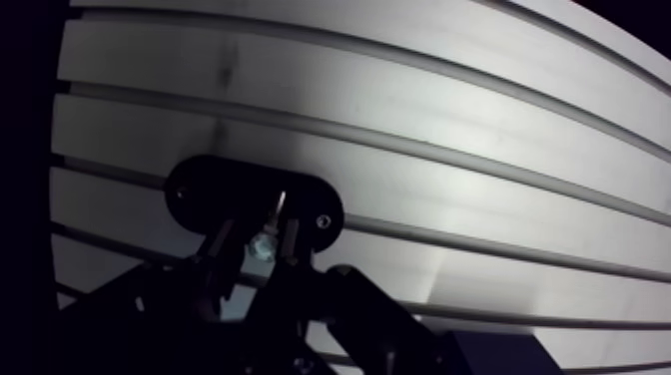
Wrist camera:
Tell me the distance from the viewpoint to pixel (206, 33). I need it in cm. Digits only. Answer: 19.4
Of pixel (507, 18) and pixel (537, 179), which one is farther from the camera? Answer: pixel (537, 179)
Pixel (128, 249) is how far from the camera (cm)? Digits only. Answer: 23.0
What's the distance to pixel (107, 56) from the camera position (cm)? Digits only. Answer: 19.4
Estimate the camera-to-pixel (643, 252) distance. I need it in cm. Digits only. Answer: 23.3
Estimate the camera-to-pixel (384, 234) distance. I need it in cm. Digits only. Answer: 22.8
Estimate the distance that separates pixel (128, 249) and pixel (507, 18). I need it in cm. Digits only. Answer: 28.4
